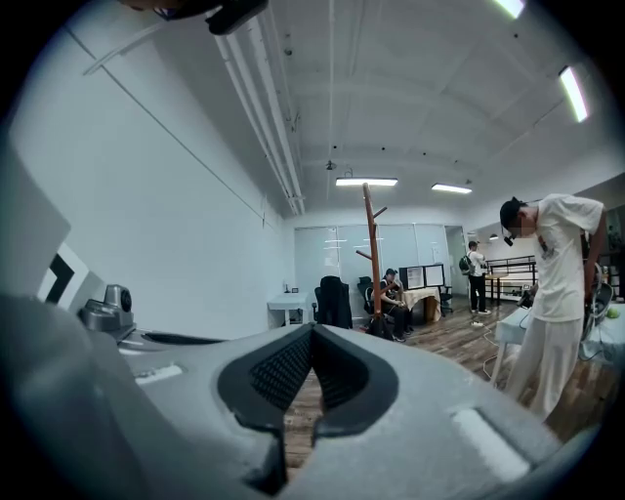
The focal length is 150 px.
Where along the depth axis is pixel [249, 323], counting from the camera, in metres? Answer in a sentence.
=> The photo places pixel [249, 323] at a depth of 1.541m.
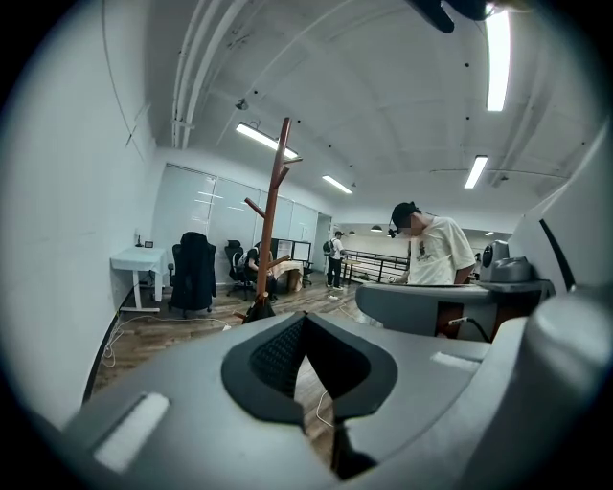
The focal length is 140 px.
Where along the depth axis is pixel [219, 124], counting from the camera, in metres? Answer in a sentence.
=> The photo places pixel [219, 124] at a depth of 2.136m.
